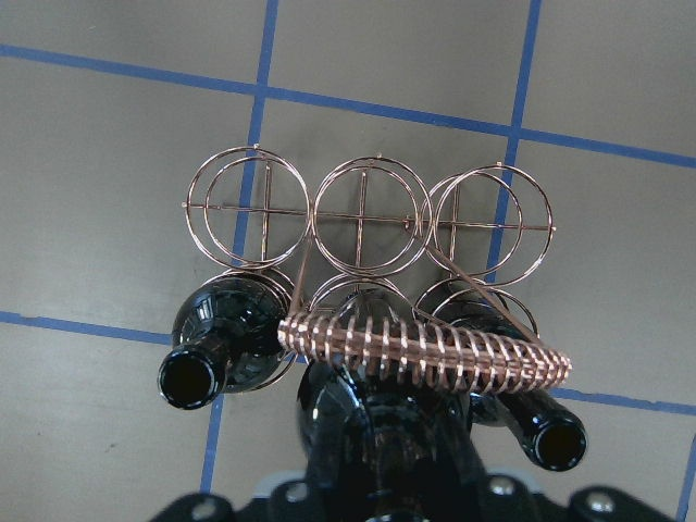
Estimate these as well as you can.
* **3D distance between the spot at pixel column 517, row 96 and the spot at pixel column 92, row 431:** 0.508 m
* **the spot at pixel column 562, row 198 depth value:** 0.474 m
* **nearest to cam (the spot at pixel column 208, row 497|the spot at pixel column 104, row 399):** the spot at pixel column 208, row 497
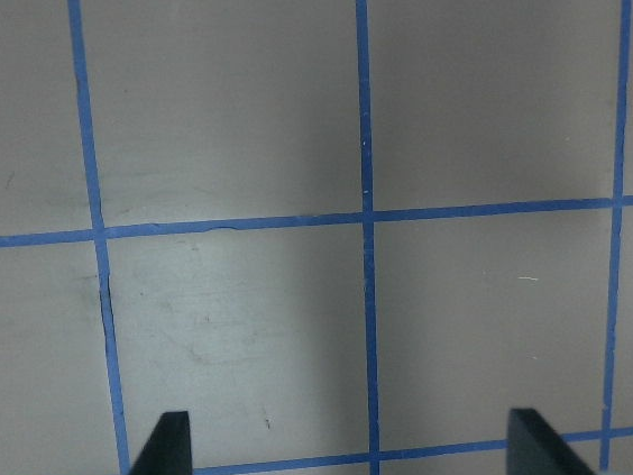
* **3D distance between the spot at pixel column 137, row 119 and the spot at pixel column 627, row 246:** 0.475 m
* **the spot at pixel column 213, row 435 depth value:** 0.499 m
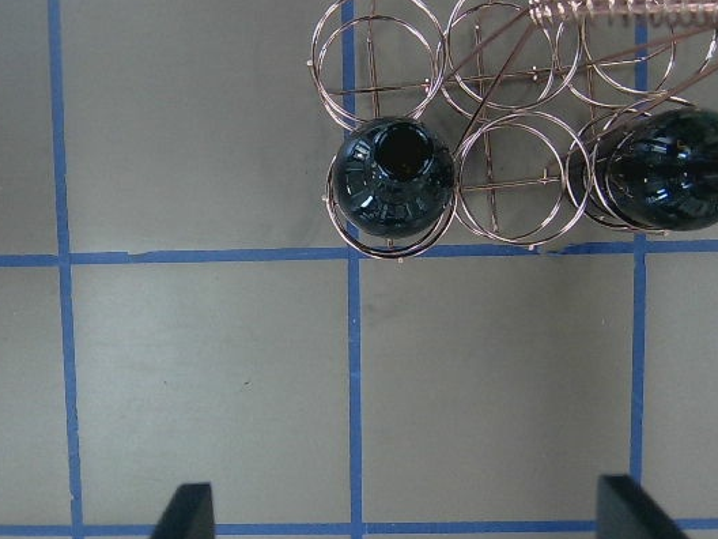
* **3D distance between the spot at pixel column 484, row 387 and the spot at pixel column 59, row 281:** 0.374 m
* **the spot at pixel column 59, row 281 depth value:** 0.535 m
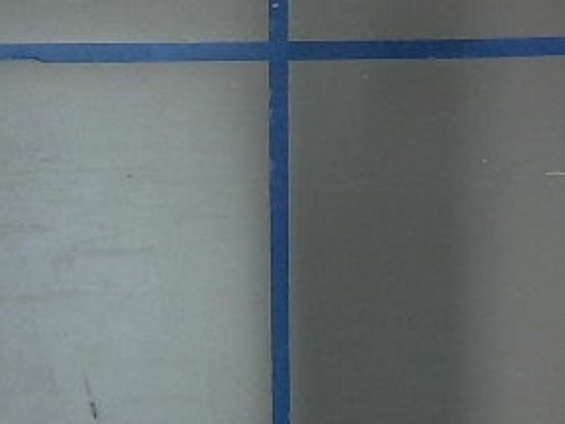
* **3D distance between the spot at pixel column 428, row 165 and the spot at pixel column 224, row 159:** 0.109 m
* **the spot at pixel column 2, row 283 depth value:** 0.492 m
